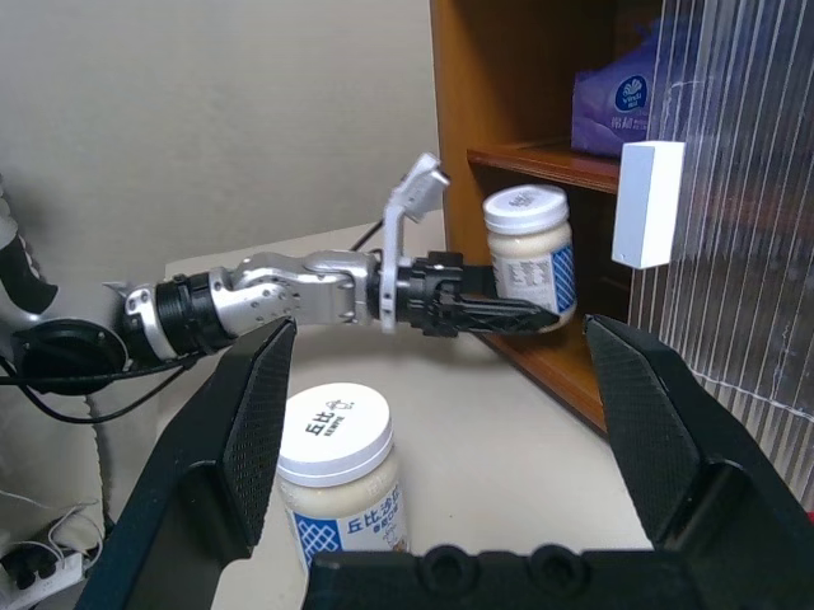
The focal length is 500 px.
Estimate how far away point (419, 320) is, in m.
0.355
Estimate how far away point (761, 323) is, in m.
0.206
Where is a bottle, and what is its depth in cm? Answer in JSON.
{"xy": [527, 216], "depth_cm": 32.5}
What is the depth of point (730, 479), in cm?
6.7
